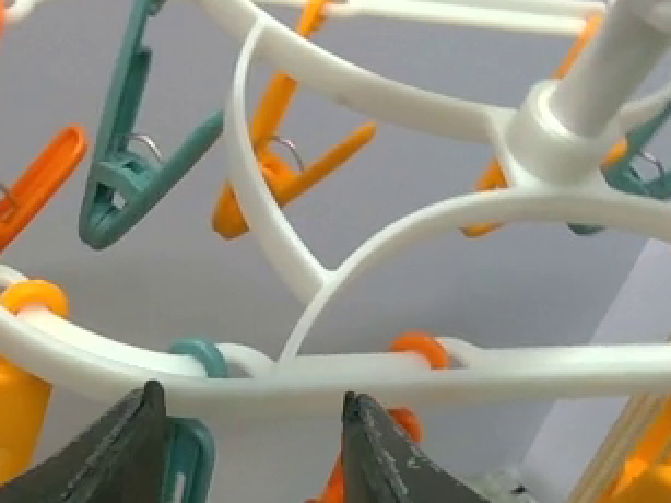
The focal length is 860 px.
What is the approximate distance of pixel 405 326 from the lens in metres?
0.65

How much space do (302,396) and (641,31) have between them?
0.10 m

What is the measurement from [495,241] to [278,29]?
1.591 ft

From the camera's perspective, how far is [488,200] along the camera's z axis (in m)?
0.20

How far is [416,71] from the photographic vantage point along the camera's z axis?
1.637 ft

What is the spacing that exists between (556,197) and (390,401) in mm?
69

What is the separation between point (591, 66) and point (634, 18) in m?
0.01

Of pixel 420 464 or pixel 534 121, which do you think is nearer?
pixel 420 464

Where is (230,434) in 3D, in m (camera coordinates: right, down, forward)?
(-0.072, 0.124, 0.573)

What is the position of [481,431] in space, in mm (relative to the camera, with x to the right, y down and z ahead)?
(145, 180, 850)

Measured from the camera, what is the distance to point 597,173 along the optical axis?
0.693 ft

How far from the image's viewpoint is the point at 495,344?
30.09 inches

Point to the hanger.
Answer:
(530,372)

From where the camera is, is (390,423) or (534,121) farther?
(534,121)

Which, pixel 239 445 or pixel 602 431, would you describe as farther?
pixel 602 431

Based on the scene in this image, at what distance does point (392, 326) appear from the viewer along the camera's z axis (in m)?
0.64

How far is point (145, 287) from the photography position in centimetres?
46.8

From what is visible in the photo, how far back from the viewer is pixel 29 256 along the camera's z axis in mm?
411
